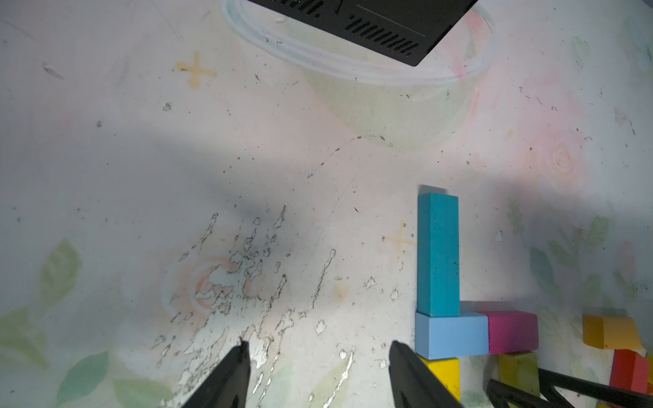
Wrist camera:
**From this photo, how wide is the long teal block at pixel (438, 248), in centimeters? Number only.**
3.2

